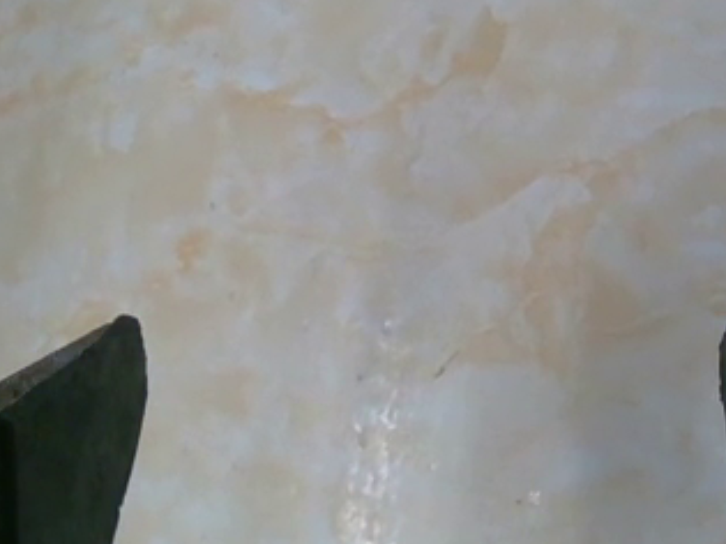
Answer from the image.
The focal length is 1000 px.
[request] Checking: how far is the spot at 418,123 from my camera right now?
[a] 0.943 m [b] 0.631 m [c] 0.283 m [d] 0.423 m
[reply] c
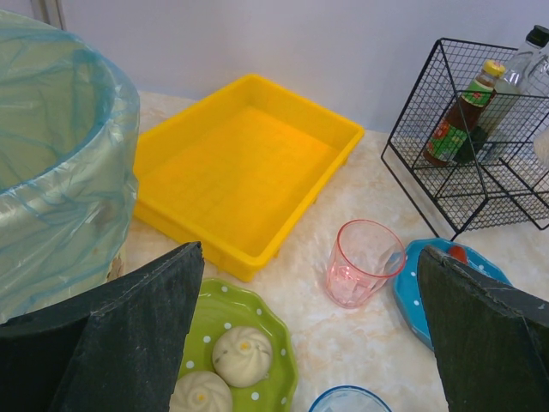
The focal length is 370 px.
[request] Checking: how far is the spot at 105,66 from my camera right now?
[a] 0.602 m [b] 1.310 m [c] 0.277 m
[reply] c
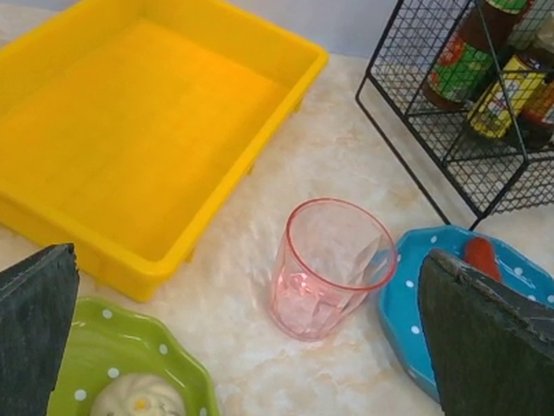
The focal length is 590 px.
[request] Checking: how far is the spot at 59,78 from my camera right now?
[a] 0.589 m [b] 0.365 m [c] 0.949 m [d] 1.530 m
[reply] a
